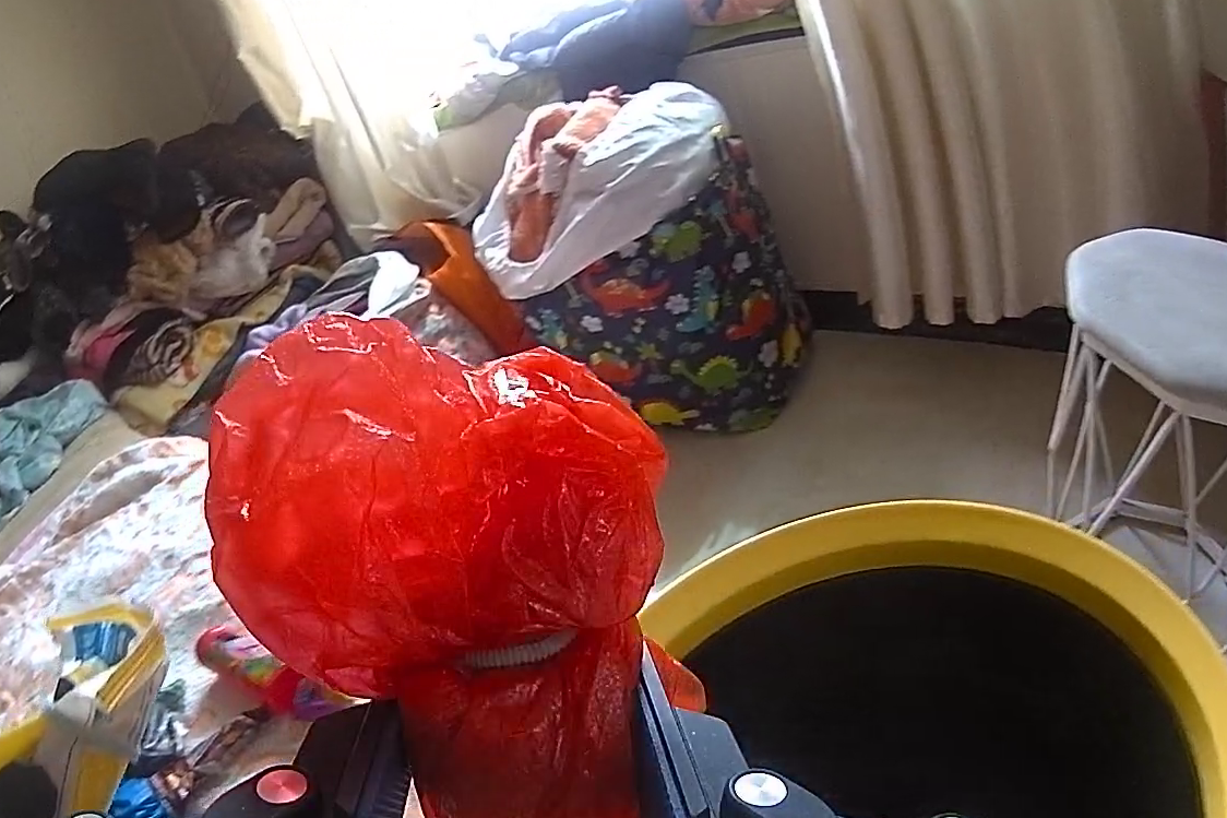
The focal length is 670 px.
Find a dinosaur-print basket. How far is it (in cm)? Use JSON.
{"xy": [691, 322], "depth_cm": 105.5}
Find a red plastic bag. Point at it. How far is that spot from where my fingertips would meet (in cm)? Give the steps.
Where the fingertips would meet: at (525, 680), depth ≈ 12.9 cm
Red plastic bag: at (406, 514), depth ≈ 8.5 cm
Forward = object depth − fingertip depth = 8.5 − 12.9 = -4.4 cm
Right of the fingertips ≈ -1.6 cm
Down from the fingertips ≈ -3.4 cm
Distance = √(forward² + right² + down²) = √((-4.4)² + (-1.6)² + (-3.4)²) = 5.8 cm
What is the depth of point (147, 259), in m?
1.480
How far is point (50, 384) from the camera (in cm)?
140.2
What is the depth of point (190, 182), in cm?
150.0
